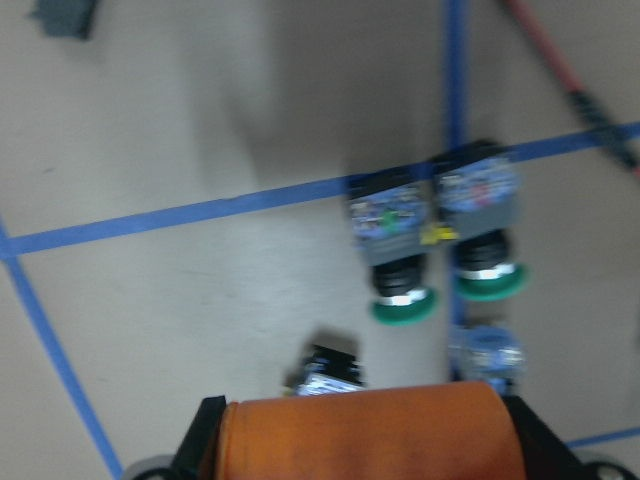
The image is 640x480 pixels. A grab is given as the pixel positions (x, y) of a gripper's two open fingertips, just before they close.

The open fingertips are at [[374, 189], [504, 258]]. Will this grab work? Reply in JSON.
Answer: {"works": false, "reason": "too_narrow"}

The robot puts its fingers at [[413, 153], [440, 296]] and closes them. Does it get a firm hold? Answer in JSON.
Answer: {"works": true}

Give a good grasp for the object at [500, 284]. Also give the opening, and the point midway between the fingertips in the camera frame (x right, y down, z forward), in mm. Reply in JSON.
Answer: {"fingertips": [[413, 152], [445, 295]], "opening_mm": 90, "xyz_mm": [59, -7, 255]}

